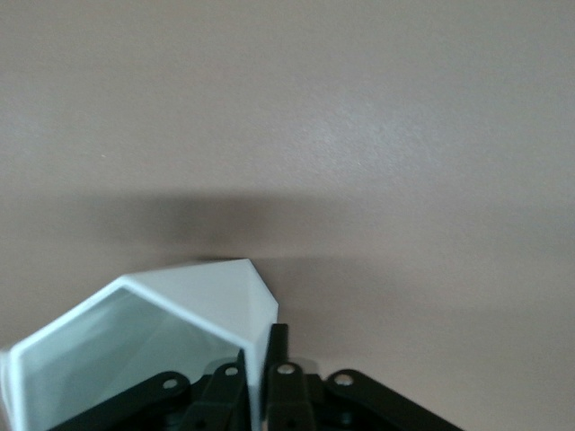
How far does the camera sit from the spot at <349, 123> (cm)?
=> 18.6 centimetres
How far does the camera sit from the cup located at <171, 328> (cm)?
=> 17.7 centimetres
How far does the camera sit from the spot at <100, 108> (cm)?
=> 18.9 centimetres
How far does the camera sit from the spot at <461, 224> (cm)?
=> 18.9 centimetres
How far does the camera sit from the spot at <447, 241> (cm)?
=> 19.0 centimetres
